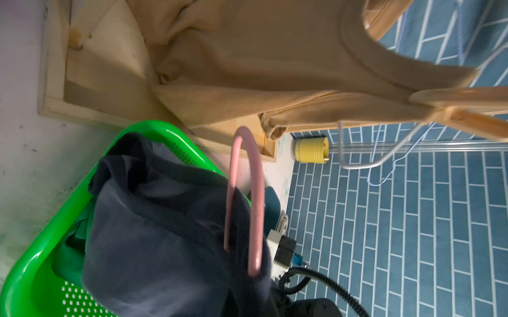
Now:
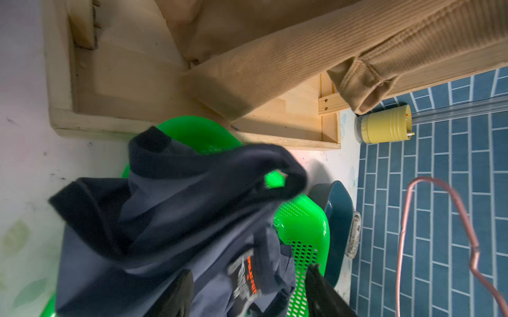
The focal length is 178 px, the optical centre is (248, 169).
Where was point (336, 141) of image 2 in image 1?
[273, 156]
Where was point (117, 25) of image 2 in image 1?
[102, 35]
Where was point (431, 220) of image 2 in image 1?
[333, 224]
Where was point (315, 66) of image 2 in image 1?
[241, 113]
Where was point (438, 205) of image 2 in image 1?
[338, 213]
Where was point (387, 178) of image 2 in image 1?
[310, 190]
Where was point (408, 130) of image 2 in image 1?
[325, 156]
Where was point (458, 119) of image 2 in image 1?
[355, 153]
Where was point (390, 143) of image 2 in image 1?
[314, 164]
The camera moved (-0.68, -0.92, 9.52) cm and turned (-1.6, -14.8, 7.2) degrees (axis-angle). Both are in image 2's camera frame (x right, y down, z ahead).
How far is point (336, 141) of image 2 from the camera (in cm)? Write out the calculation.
Match in image 1: (273, 156)
Lens distortion: small
Corrected for the turn = (273, 156) rotated by (1.6, 14.8, -7.2) degrees = (320, 144)
Shift in x = 320 − 336 = -16 px
Pixels from centre = 320 − 248 = 72 px
Depth = (focal length × move right − pixels from centre × move ahead) ÷ shift = (178 × (-0.68) − 72 × 9.52) ÷ (-16) = (-121.04 − 685.44) ÷ (-16) = -806.48 ÷ (-16) = 50.4 cm
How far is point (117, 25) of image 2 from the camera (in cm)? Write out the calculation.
Match in image 1: (102, 35)
Lens distortion: small, but non-square pixels can throw off triangulation
Estimated depth ≈ 21.7 cm
